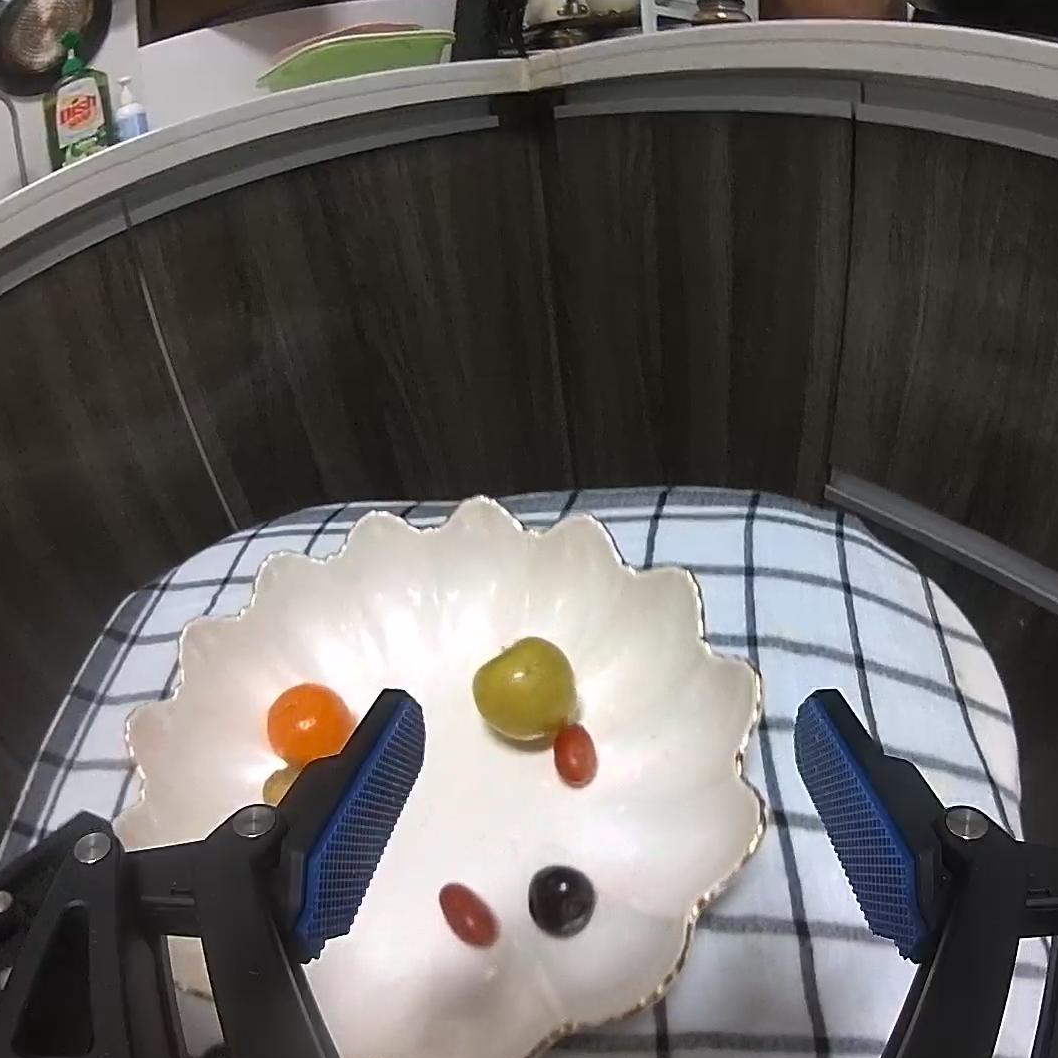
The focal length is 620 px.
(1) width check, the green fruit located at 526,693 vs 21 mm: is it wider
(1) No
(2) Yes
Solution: 2
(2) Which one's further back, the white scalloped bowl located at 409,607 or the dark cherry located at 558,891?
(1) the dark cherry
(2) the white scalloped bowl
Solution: 2
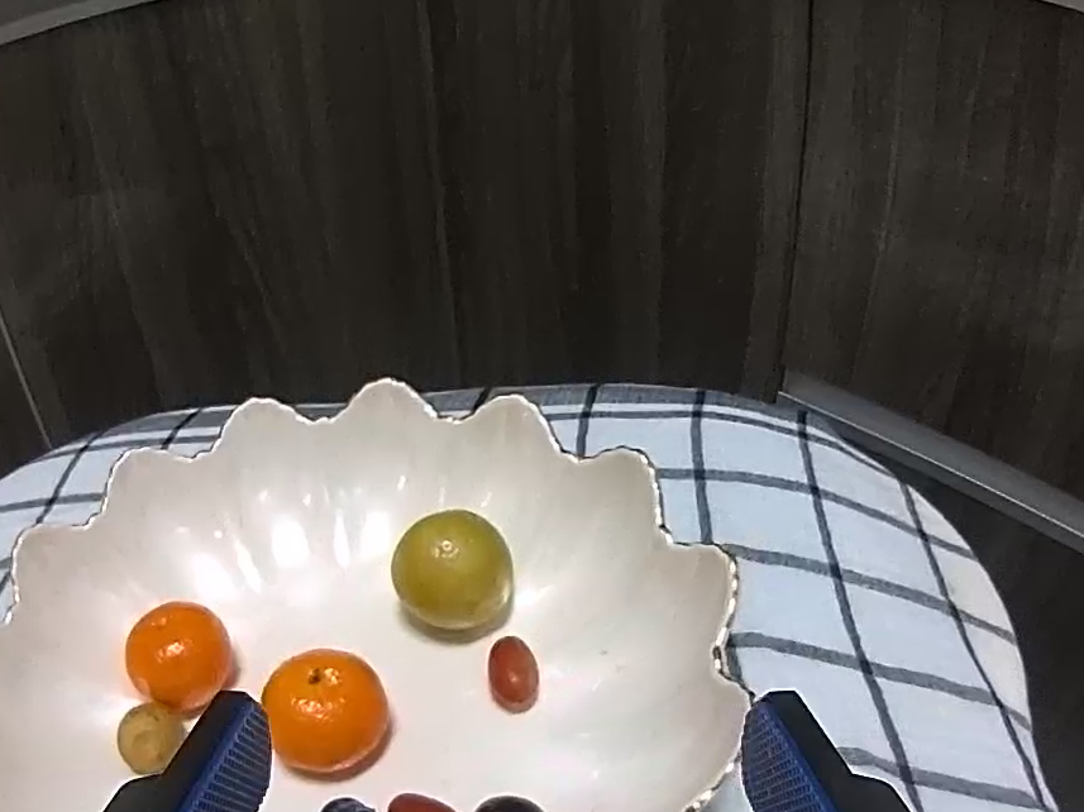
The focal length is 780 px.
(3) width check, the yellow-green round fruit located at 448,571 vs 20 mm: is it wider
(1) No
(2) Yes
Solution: 2
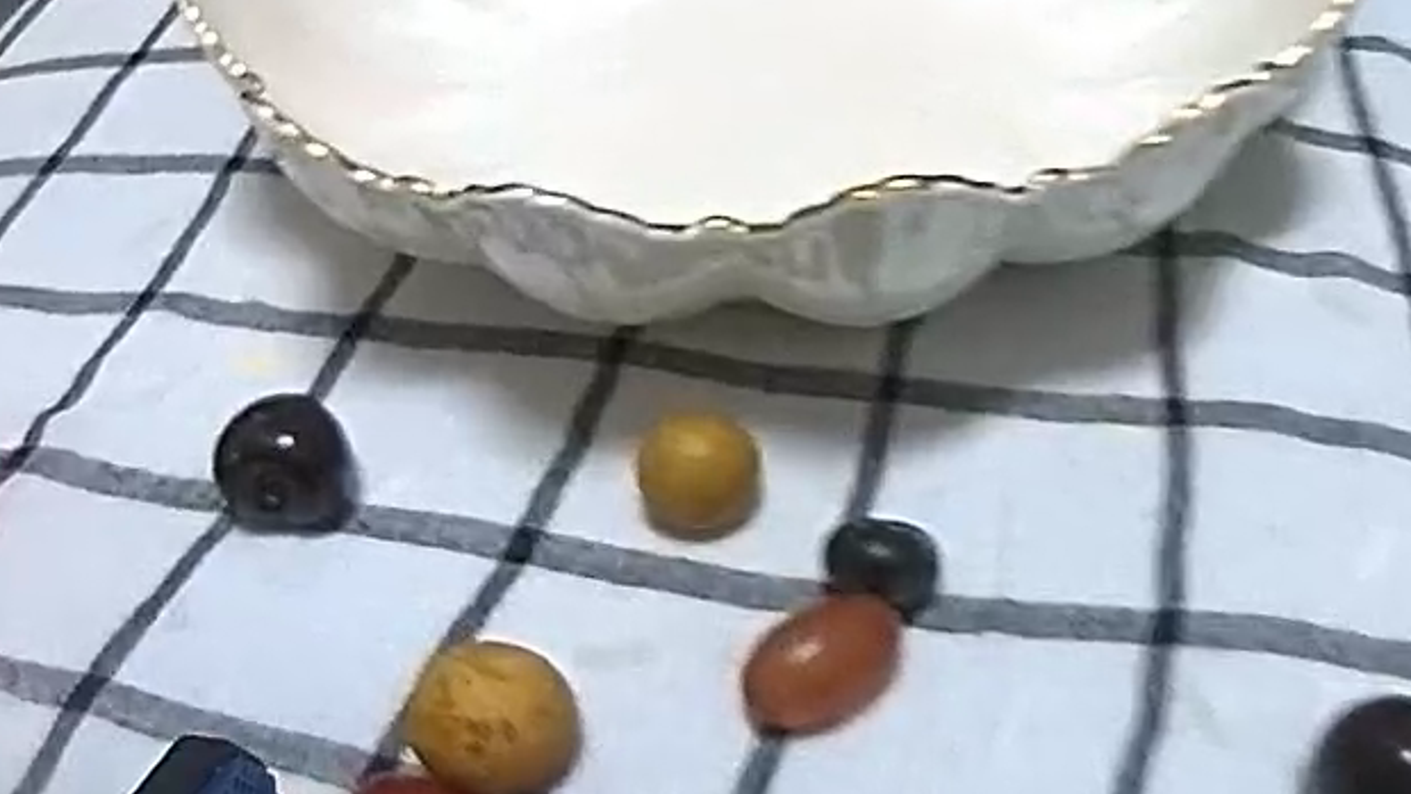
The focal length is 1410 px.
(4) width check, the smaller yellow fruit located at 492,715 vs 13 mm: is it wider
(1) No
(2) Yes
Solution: 2
